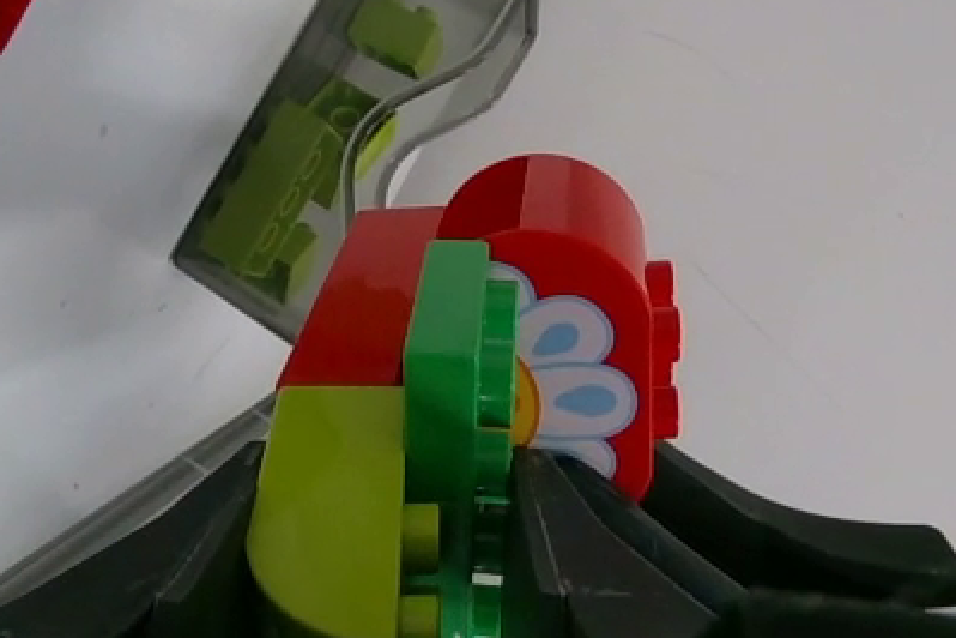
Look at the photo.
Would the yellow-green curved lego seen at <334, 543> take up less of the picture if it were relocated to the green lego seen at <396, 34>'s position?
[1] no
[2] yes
[2]
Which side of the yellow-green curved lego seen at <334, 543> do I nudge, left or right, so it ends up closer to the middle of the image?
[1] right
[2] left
[2]
